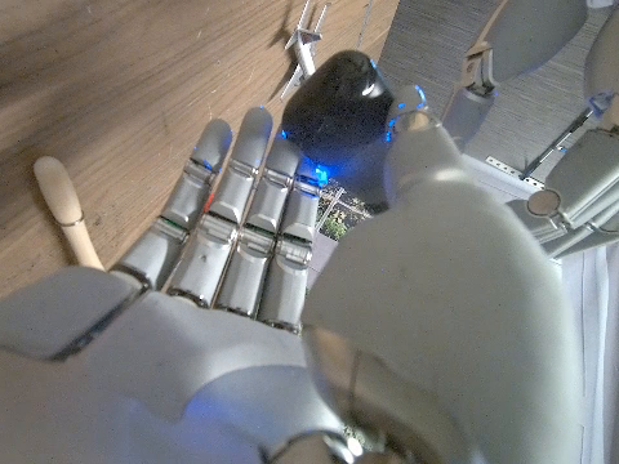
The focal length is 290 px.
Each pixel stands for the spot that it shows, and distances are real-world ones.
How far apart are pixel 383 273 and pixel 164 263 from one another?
0.227 ft

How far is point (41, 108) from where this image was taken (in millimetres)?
158

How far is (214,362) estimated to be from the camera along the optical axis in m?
0.059

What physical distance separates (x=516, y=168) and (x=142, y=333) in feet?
7.875

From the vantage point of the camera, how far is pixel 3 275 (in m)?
0.177

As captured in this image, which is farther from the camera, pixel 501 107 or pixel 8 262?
pixel 501 107

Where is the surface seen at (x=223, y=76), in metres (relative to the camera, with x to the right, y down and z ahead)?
(-0.089, -0.146, 0.290)

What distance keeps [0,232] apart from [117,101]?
0.366ft

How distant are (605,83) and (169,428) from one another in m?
0.219

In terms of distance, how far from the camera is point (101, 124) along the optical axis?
0.195 metres

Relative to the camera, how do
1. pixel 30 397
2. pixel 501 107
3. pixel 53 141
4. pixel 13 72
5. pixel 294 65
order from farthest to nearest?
1. pixel 501 107
2. pixel 294 65
3. pixel 53 141
4. pixel 13 72
5. pixel 30 397

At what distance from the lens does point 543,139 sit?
1859 millimetres

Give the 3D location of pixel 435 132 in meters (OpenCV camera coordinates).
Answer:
(0.039, -0.029, 0.098)

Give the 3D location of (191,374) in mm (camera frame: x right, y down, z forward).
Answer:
(-24, 27, 56)

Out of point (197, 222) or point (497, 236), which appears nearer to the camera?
point (497, 236)

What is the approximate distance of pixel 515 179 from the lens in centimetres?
102.6

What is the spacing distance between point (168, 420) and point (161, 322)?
0.066 ft

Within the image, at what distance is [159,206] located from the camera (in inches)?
11.43

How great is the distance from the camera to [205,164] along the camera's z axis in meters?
0.113

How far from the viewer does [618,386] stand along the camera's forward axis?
681 mm

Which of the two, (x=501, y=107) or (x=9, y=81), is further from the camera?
(x=501, y=107)

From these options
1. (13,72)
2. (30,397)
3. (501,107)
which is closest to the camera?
(30,397)

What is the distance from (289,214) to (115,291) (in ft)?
0.226
